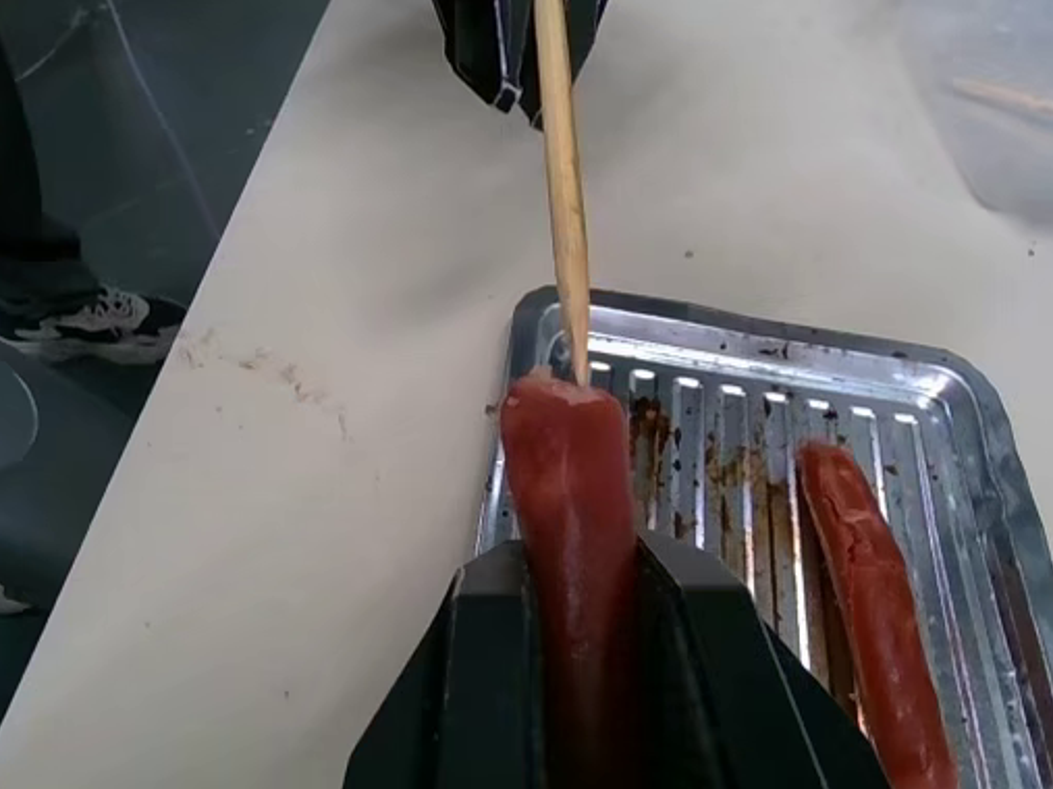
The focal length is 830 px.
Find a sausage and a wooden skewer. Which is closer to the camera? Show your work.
Sausage: pixel (871, 582), depth: about 18.7 cm
Wooden skewer: pixel (561, 162), depth: about 13.1 cm
Comparison: 13.1 < 18.7
Closer: wooden skewer
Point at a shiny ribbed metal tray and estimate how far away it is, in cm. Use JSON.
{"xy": [723, 391], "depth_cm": 22.6}
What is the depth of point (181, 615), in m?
0.178
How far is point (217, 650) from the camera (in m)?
0.175
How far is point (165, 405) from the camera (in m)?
0.206
